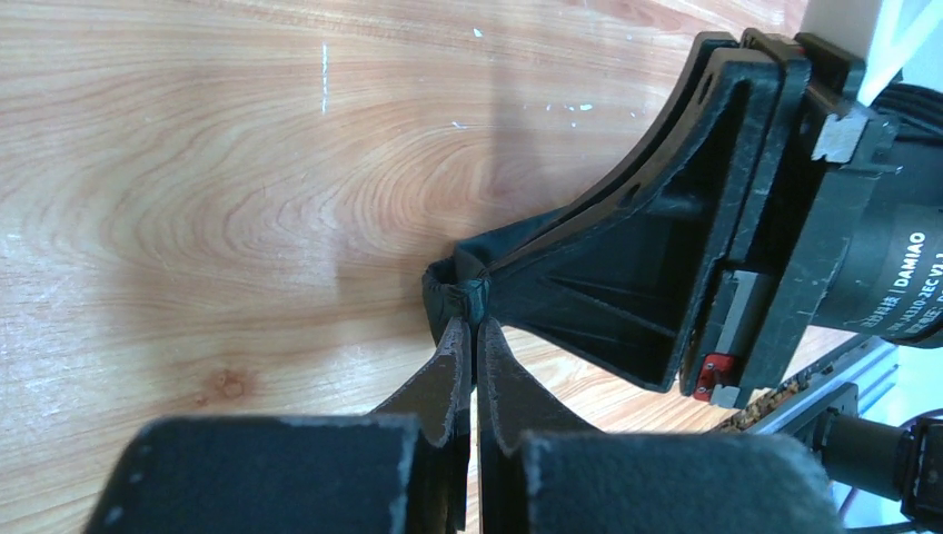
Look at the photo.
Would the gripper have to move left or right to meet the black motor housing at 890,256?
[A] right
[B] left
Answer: [A]
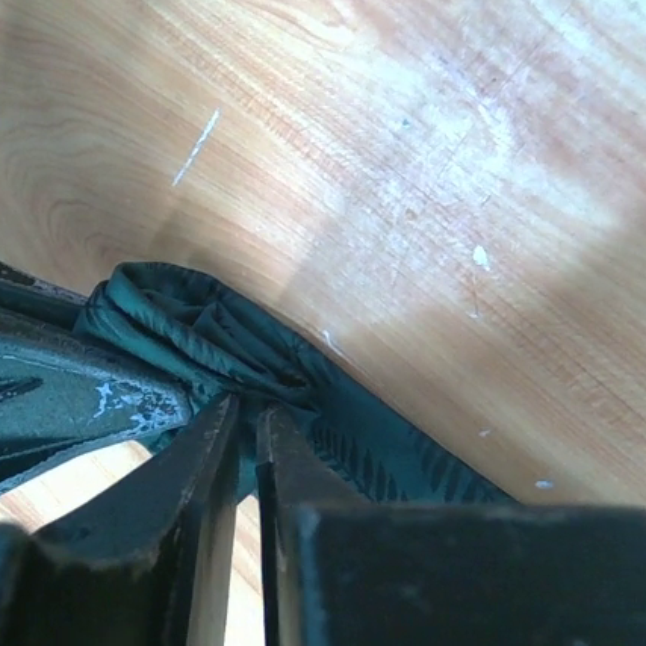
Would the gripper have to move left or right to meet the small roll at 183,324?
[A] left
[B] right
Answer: [A]
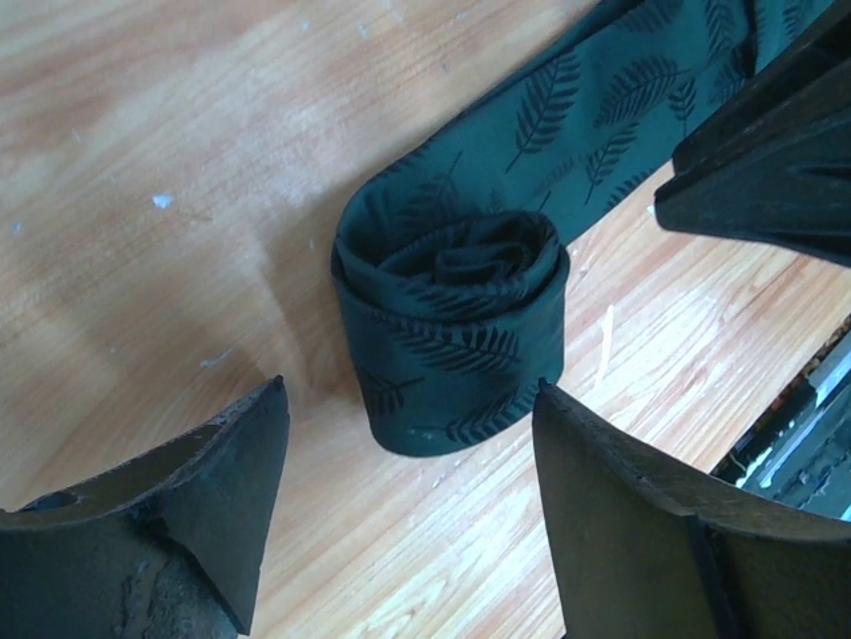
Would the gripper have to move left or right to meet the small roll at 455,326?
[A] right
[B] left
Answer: [A]
